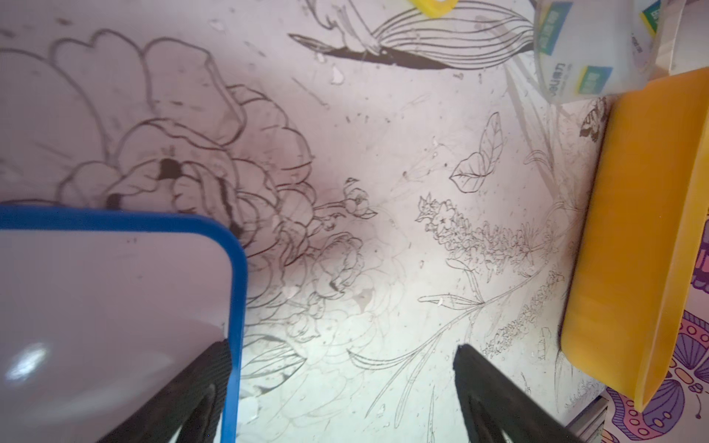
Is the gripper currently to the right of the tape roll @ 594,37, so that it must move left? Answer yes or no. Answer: no
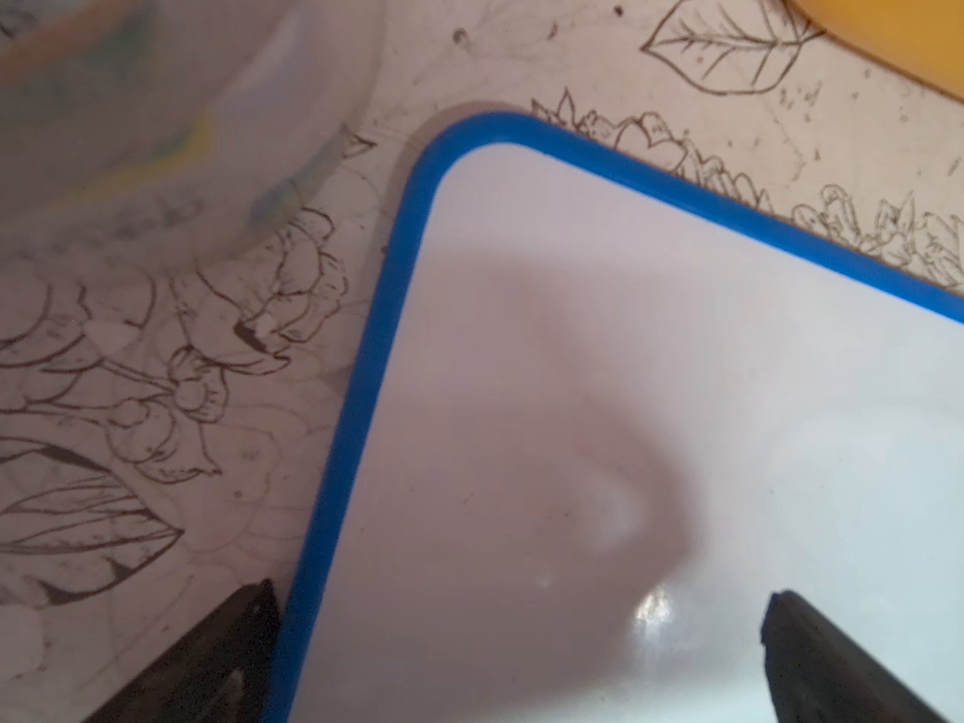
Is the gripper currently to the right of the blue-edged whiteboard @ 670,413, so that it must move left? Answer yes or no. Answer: no
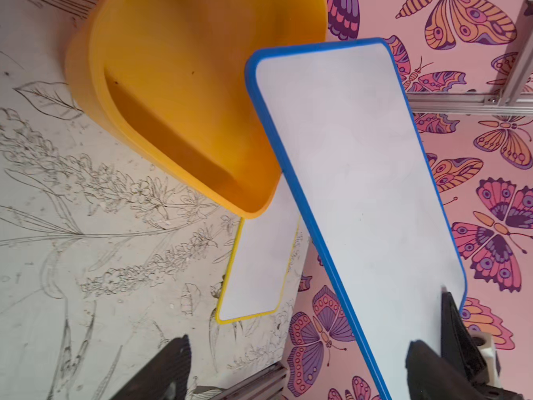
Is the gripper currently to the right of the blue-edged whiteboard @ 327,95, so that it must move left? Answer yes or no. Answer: no
